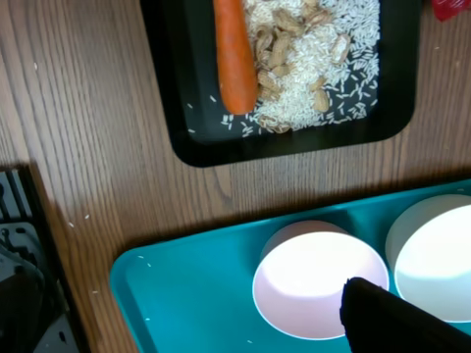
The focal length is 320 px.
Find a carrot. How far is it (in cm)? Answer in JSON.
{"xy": [235, 57], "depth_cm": 24.6}
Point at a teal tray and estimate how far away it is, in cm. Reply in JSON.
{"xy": [181, 279], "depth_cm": 35.6}
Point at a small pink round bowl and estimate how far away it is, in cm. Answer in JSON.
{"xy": [315, 256], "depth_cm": 32.6}
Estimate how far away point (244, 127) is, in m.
0.289
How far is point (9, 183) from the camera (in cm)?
31.6
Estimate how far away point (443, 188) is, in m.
0.283
